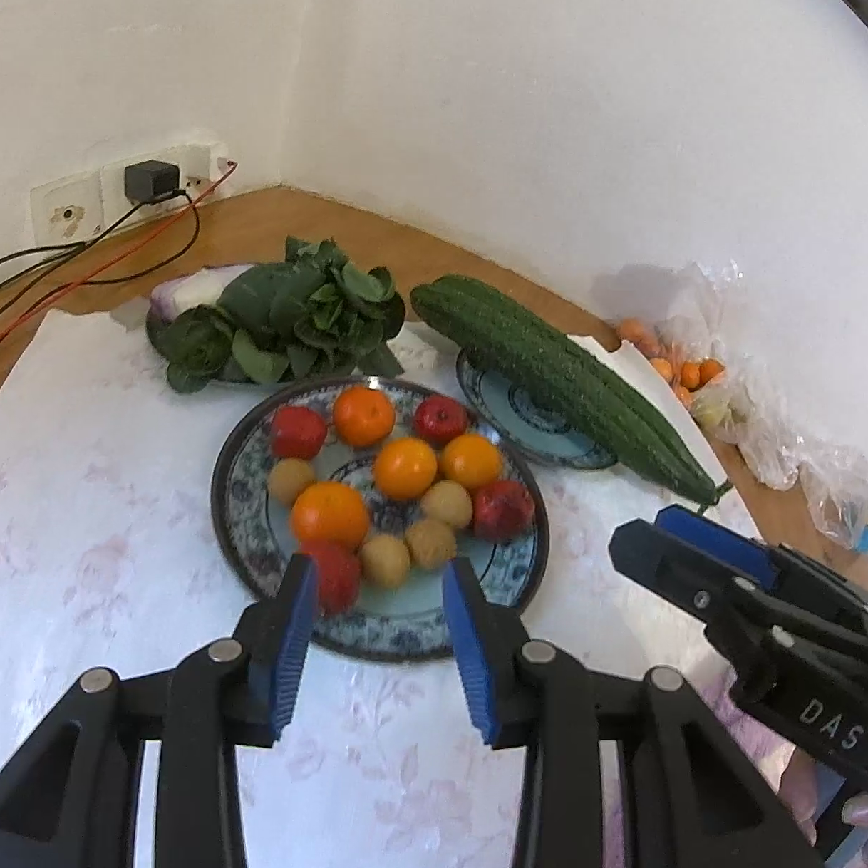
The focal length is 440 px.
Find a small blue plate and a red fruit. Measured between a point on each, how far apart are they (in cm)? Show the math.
Small blue plate: at (538, 433), depth: about 29.7 cm
Red fruit: at (340, 576), depth: about 16.9 cm
Difference across the image: about 14.5 cm
Depth difference = 29.7 - 16.9 = 12.8 cm
Distance = sqrt(difference across the image^2 + depth difference^2) = sqrt(14.5^2 + 12.8^2) = 19.3 cm
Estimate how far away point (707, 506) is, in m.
0.24
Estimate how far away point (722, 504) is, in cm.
28.7
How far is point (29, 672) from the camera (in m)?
0.13
